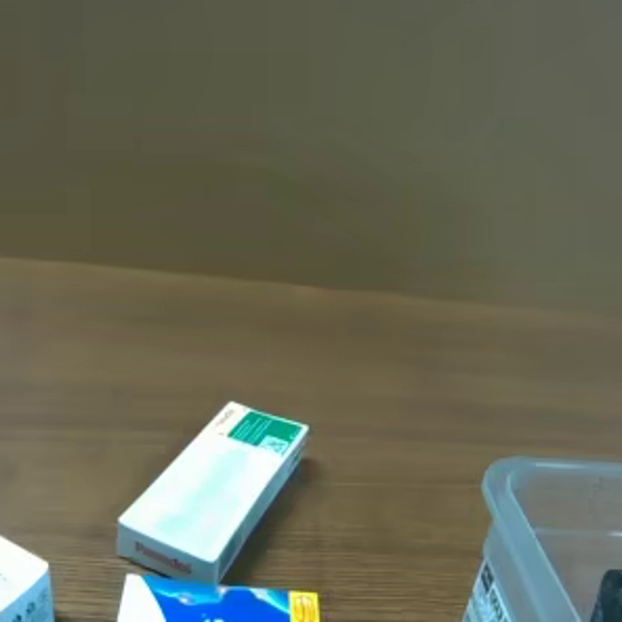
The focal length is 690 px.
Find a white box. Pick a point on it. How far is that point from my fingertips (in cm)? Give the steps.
Where the fingertips would meet: pixel (261, 604), depth ≈ 9.5 cm
White box: pixel (190, 520), depth ≈ 30.9 cm
Ahead = object depth − fingertip depth = 30.9 − 9.5 = 21.4 cm
Right of the fingertips ≈ -3.5 cm
Down from the fingertips ≈ 3.7 cm
Straight-line distance = √(ahead² + right² + down²) = √(21.4² + (-3.5)² + 3.7²) = 22.0 cm
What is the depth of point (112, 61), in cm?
51.9
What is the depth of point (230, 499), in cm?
32.5
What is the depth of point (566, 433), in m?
0.466
